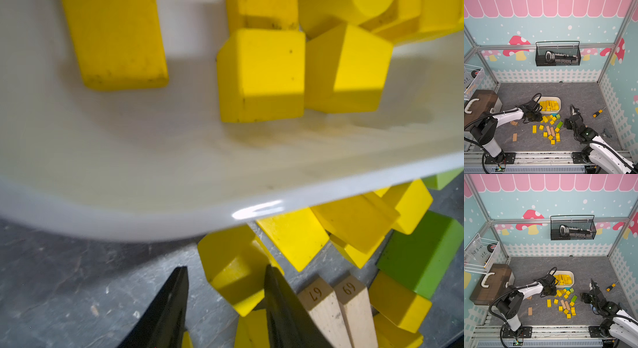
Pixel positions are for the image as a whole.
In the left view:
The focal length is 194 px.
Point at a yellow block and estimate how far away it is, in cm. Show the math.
Location: (231, 256)
Edge pixels: (213, 288), (261, 241)
Size in the image = √((261 - 213)² + (288 - 241)²) = 67 px
True size ≈ 2.8 cm
Distance = focal length · true size / size in the image = 194 · 2.8 / 67 = 8.1 cm
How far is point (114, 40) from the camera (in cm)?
6.7
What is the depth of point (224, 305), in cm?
12.6
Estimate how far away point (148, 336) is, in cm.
5.7
